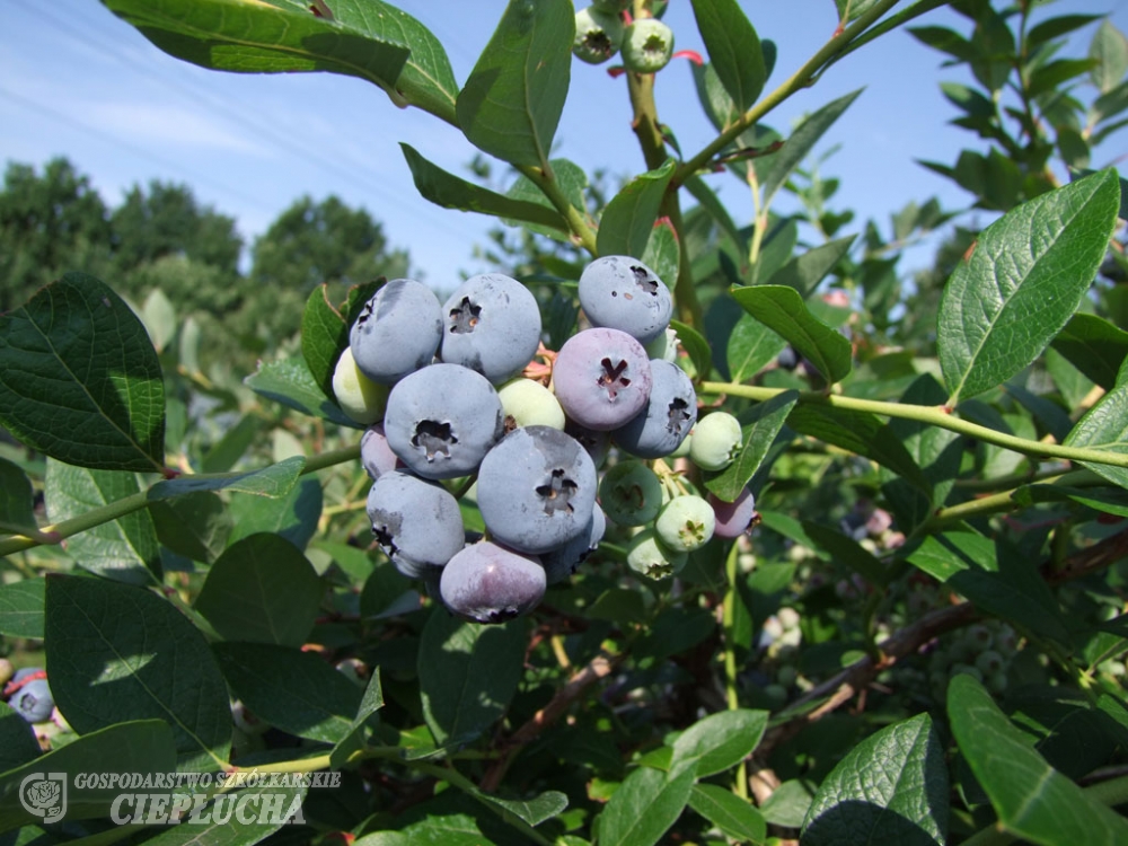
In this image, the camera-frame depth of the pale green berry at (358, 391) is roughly 0.166 m.
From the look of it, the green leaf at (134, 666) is 0.173 m from the camera.
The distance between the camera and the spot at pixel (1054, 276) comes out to 0.177 m.
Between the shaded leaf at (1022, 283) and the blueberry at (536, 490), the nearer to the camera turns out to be the blueberry.
